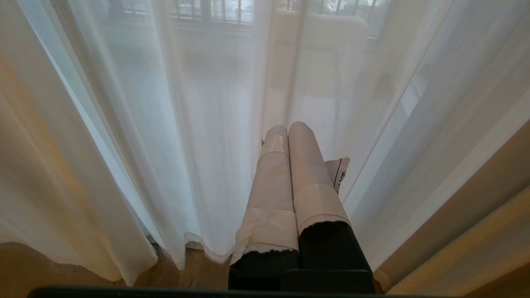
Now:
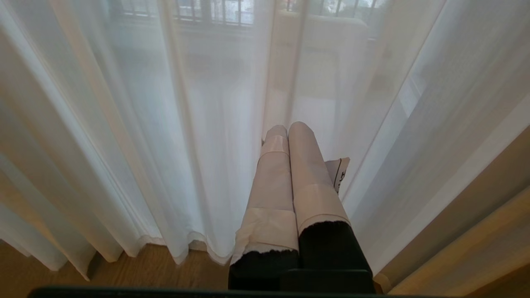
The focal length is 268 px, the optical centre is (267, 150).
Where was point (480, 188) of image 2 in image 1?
[480, 188]
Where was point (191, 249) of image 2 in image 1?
[190, 248]
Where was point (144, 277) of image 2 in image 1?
[143, 277]
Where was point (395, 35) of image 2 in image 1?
[395, 34]
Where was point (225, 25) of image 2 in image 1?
[225, 24]
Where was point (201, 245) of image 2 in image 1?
[199, 245]
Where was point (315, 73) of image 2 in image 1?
[315, 71]
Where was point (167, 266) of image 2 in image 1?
[166, 265]
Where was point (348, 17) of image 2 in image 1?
[348, 15]
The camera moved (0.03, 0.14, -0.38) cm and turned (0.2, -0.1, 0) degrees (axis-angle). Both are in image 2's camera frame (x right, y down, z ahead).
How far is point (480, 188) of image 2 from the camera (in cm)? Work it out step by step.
Same point in image 1: (480, 188)
Lens distortion: small
Without the rotation = (480, 188) rotated by (-0.2, 0.1, 0) degrees = (481, 189)
Shift in x = 481 - 480 = 1 px, too small to triangulate
Estimated depth: about 56.7 cm
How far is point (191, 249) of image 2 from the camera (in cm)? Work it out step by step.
Same point in image 1: (190, 248)
Lens distortion: small
Without the rotation = (190, 248) rotated by (-0.2, 0.1, 0) degrees = (190, 249)
Shift in x = 190 - 191 = -1 px, too small to triangulate
Estimated depth: about 109.7 cm
